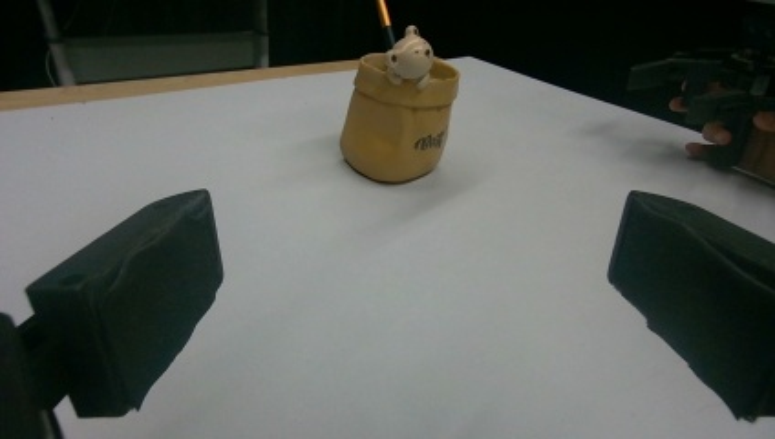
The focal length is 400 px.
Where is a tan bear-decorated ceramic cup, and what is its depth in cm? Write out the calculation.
Pixel: (397, 123)
Opposite edges: (384, 182), (406, 80)
Size in pixels = √((406 - 384)² + (182 - 80)²) = 104 px
Actual size ≈ 7.4 cm
Depth = focal length × actual size / size in pixels = 400 × 7.4 / 104 = 28.5 cm
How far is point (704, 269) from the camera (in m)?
0.07
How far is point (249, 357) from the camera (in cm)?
16.2
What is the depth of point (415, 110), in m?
0.27
